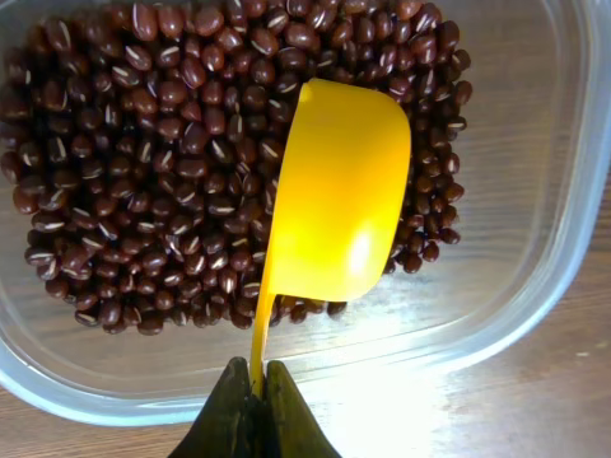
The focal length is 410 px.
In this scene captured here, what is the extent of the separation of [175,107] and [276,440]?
0.08 metres

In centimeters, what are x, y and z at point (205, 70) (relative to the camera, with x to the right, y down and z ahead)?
(-2.6, -4.1, 10.5)

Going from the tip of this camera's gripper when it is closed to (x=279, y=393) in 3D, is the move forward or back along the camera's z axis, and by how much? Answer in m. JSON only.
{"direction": "back", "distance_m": 0.020}

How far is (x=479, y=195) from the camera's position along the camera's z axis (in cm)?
19.3

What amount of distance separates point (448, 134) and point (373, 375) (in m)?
0.14

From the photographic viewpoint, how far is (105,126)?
0.338 feet

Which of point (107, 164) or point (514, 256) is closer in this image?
point (107, 164)

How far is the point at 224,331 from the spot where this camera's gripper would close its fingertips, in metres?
0.10

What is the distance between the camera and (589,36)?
3.79 inches

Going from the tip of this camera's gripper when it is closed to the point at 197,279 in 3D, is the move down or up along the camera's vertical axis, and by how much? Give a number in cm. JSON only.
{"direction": "up", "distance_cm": 1.9}

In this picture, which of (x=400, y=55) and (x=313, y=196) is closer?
(x=313, y=196)

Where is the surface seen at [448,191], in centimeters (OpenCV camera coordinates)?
(4.6, -1.2, 13.9)

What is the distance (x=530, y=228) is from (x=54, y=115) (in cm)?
20.2

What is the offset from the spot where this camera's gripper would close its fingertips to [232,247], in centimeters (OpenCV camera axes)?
(-1.2, -2.9, 2.9)

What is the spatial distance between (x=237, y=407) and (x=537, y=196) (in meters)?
0.18

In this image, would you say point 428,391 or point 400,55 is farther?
point 428,391

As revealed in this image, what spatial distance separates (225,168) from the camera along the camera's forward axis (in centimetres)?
11.6

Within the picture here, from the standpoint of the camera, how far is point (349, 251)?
0.329 feet

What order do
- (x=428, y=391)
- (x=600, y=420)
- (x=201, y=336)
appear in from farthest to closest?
(x=600, y=420) → (x=428, y=391) → (x=201, y=336)

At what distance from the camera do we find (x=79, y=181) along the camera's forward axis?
0.10 m

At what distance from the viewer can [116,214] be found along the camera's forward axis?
0.372ft

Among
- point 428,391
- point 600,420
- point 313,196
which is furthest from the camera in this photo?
point 600,420

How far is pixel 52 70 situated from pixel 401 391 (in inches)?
8.52

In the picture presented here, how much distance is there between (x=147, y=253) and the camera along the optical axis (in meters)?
0.12

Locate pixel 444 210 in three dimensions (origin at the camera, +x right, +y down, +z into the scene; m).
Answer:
(0.045, -0.006, 0.141)

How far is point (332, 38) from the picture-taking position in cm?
11.2

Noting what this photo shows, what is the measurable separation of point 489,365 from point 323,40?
0.654 feet
